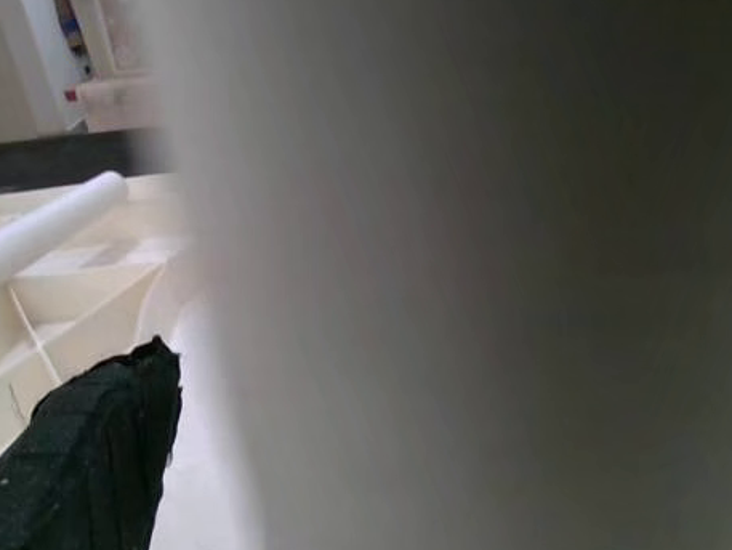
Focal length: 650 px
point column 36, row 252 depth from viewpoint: 36.9 cm
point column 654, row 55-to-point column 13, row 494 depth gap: 2.7 cm
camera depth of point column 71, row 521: 6.4 cm
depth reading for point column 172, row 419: 9.8 cm
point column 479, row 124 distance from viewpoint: 3.9 cm
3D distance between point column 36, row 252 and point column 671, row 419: 38.8 cm
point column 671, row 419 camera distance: 4.8 cm
